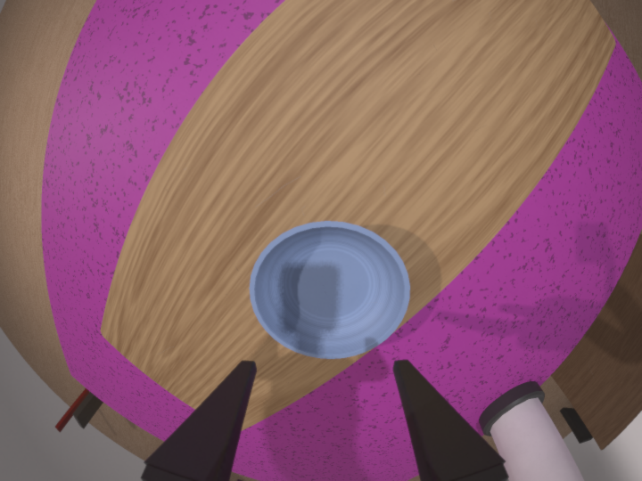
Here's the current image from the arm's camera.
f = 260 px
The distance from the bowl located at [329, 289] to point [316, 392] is 0.111 meters.
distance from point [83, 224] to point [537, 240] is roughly 0.378 meters
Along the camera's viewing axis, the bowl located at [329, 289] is 0.160 meters out.
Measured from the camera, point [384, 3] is 0.104 meters away.
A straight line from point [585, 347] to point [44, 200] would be 1.605 meters long.
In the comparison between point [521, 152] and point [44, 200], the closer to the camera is point [521, 152].
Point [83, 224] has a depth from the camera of 0.162 meters.
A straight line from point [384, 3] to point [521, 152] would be 0.129 meters long.
